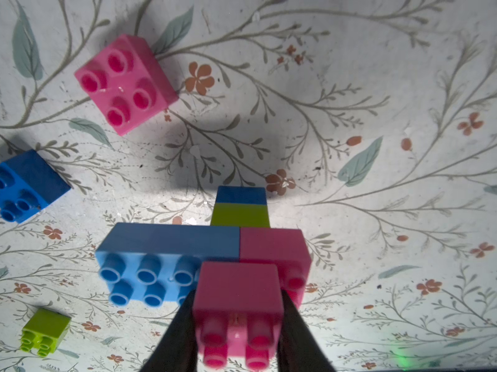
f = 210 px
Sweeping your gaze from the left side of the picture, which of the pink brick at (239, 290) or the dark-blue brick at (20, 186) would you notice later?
The pink brick.
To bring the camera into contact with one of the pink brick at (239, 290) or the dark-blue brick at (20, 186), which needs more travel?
The dark-blue brick.
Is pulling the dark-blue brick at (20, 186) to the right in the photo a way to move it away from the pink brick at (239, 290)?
No.
